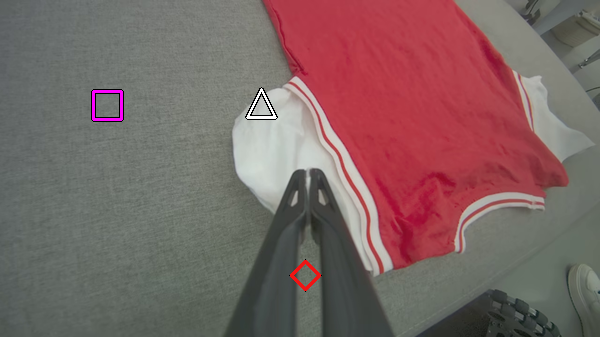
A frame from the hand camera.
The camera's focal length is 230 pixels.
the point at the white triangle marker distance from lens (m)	0.168
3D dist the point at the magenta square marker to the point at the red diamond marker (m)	0.170
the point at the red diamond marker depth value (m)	0.148
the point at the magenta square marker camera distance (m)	0.145
